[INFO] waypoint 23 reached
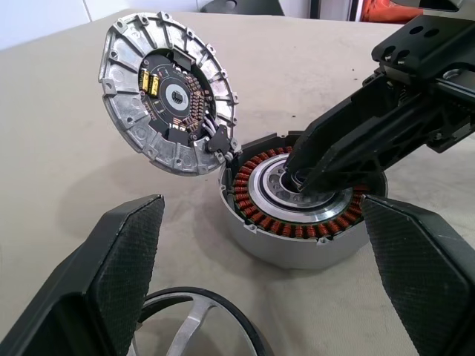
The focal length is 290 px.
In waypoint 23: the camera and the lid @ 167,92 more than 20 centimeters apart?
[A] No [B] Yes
A

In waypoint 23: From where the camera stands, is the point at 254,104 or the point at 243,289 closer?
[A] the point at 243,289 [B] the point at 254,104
A

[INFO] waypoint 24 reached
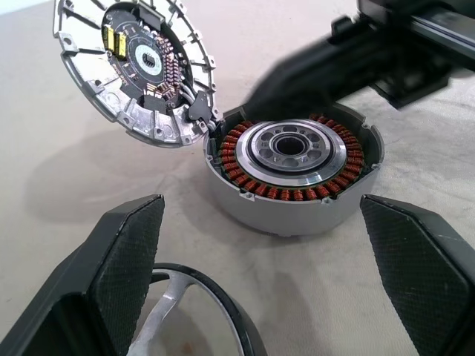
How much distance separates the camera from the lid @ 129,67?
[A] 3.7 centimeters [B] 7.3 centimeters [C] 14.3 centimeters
C

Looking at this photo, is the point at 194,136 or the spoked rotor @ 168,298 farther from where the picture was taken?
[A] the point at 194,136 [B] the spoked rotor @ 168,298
A

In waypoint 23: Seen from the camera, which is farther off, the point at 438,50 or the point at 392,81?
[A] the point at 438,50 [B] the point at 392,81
B

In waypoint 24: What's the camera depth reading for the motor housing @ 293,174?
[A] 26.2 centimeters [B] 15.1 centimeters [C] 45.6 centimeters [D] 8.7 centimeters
B

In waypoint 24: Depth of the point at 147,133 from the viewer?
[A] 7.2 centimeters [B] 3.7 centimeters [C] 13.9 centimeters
C

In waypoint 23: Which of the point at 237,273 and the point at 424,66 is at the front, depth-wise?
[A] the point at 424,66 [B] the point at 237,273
A

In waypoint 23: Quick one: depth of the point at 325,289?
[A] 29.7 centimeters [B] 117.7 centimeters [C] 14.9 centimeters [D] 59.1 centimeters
C

